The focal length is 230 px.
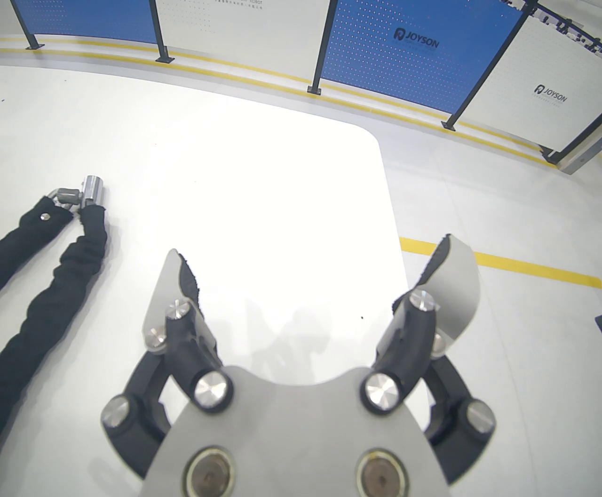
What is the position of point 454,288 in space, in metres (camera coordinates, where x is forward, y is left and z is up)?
(0.081, -0.057, -0.018)

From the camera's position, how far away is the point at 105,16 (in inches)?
69.07

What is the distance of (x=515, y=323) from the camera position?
3.774 feet

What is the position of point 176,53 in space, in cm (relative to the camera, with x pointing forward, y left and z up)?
(210.1, 121.6, 184.6)

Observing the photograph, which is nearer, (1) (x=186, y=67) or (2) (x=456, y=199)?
(2) (x=456, y=199)

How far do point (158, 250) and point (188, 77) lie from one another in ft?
7.868

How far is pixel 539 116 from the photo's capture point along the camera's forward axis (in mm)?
2017

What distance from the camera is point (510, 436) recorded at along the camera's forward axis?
844 millimetres

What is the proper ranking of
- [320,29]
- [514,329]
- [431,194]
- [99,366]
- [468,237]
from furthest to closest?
[320,29], [431,194], [468,237], [514,329], [99,366]

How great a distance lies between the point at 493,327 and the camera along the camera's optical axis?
3.661ft

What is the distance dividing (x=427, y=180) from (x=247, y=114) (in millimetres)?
1731

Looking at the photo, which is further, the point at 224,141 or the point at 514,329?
the point at 514,329

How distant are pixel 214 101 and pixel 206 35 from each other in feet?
7.608

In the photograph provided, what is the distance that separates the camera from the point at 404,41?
5.900ft

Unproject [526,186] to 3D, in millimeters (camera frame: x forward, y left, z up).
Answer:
(1947, -2096, 500)

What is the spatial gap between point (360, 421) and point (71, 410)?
21.9 centimetres

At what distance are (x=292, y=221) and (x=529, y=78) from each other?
2.929m

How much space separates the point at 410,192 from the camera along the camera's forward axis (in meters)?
1.593

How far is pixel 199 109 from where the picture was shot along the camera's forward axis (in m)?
0.367

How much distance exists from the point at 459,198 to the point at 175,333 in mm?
2042

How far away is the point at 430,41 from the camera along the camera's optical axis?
1.758m

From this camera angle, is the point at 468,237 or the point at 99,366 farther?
the point at 468,237

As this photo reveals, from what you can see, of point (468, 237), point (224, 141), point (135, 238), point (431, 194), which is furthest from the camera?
point (431, 194)
